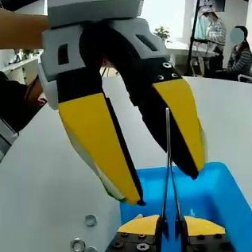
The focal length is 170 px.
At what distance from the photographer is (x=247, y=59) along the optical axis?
4.574 feet

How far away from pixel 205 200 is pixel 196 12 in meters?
1.91

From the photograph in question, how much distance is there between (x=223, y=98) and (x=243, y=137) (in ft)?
0.73

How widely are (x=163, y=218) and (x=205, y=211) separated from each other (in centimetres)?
10.2

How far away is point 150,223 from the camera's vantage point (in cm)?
8.8

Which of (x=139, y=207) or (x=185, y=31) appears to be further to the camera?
(x=185, y=31)

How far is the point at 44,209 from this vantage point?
193mm

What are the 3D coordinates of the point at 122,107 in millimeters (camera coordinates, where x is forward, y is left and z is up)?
(432, 9, 49)

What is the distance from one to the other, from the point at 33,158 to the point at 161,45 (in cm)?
29.2

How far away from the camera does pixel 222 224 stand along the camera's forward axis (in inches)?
5.66

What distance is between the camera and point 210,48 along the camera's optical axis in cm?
182.5

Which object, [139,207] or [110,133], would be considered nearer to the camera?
[110,133]

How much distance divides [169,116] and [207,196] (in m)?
0.16

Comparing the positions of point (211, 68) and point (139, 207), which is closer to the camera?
point (139, 207)

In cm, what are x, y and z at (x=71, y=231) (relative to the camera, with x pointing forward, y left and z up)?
(16.5, 7.4, -11.9)

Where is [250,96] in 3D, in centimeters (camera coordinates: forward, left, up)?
(49.0, -44.9, 12.3)

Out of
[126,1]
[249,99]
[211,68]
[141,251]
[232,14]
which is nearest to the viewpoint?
[141,251]

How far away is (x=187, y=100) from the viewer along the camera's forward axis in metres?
0.08

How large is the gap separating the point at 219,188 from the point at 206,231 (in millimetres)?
115

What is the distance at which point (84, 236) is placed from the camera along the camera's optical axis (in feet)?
0.52

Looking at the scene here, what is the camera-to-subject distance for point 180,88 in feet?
0.28

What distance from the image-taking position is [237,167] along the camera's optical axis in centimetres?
22.1

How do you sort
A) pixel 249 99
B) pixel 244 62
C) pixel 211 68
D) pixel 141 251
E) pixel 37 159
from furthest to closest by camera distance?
pixel 211 68 → pixel 244 62 → pixel 249 99 → pixel 37 159 → pixel 141 251
